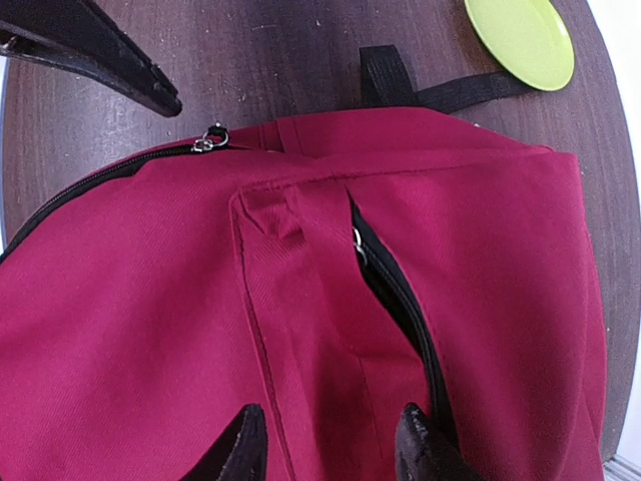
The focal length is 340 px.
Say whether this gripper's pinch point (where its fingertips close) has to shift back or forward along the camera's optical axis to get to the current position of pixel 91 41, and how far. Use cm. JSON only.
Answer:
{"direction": "back", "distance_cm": 3.6}

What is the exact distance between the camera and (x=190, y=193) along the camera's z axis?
12.1cm

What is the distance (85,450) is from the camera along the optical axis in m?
0.102

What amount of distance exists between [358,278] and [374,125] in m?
0.120

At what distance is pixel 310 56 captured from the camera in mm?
237

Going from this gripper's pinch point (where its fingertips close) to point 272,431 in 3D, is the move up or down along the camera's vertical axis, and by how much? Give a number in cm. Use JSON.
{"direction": "down", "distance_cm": 2.8}

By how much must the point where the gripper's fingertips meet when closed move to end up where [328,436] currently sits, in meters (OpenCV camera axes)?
(-0.001, 0.032, 0.040)

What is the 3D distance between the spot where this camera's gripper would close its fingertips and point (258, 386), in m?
0.048

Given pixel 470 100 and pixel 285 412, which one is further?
pixel 470 100

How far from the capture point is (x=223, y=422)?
0.123m

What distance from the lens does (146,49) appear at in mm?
213

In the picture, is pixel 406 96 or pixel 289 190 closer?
pixel 289 190

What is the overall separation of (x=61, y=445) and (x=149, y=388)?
58 mm

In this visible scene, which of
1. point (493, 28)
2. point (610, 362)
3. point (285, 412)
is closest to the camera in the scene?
point (285, 412)

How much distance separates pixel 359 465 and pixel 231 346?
7.9 centimetres

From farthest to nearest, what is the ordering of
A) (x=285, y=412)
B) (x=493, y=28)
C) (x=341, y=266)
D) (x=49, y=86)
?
(x=493, y=28), (x=49, y=86), (x=285, y=412), (x=341, y=266)

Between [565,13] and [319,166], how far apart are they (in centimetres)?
44.1

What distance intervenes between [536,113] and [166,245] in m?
0.339

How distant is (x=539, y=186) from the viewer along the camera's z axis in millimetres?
132

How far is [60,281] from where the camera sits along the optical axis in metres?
0.111

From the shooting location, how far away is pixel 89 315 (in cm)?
10.9

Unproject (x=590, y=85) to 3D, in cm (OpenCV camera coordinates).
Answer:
(32.5, -18.7, 29.9)

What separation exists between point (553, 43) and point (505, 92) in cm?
11.6

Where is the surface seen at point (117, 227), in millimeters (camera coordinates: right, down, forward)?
(-81, -4, 116)

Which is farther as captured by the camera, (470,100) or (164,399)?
(470,100)

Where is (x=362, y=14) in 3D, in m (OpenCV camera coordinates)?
(0.031, -0.189, 0.244)

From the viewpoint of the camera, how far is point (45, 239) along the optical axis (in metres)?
0.116
